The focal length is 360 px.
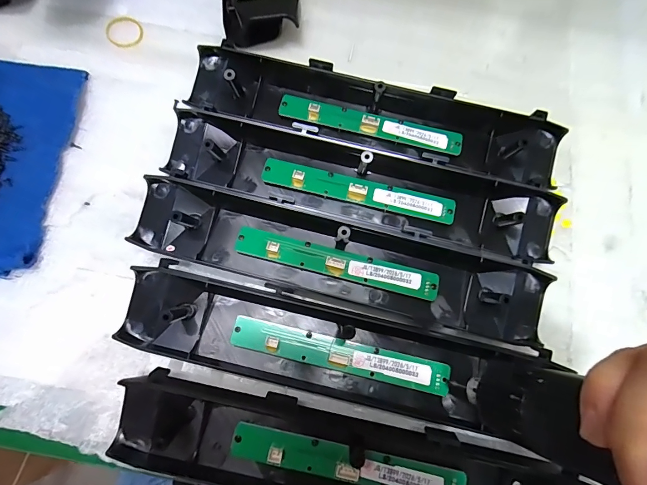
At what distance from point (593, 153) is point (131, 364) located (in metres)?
0.367

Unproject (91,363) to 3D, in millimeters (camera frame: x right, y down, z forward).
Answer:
(-146, 76, 228)

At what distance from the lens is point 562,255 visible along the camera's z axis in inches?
10.21

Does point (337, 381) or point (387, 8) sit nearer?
point (337, 381)

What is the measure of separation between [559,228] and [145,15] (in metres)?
0.367

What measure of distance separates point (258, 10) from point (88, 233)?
0.207m

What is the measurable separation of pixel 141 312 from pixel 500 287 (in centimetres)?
23.8

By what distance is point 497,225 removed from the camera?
261 millimetres

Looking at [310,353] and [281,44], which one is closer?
[310,353]

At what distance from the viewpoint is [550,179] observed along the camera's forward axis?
0.883 feet

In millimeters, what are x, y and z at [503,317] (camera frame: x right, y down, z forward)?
(120, 50, 242)

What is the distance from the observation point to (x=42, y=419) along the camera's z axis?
0.226 metres

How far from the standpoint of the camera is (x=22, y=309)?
0.780 ft

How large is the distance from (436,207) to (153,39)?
263 mm

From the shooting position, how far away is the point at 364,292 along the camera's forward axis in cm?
24.5

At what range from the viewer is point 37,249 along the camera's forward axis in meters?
0.251

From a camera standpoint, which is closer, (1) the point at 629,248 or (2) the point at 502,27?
(1) the point at 629,248

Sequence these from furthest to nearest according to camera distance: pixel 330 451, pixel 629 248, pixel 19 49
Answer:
pixel 19 49, pixel 629 248, pixel 330 451

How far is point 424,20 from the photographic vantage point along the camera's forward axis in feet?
1.031

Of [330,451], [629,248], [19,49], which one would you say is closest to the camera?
[330,451]

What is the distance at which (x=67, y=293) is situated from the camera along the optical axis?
24.1cm

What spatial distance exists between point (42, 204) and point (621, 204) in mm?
423

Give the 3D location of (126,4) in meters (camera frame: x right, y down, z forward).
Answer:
(-0.165, -0.200, 0.305)
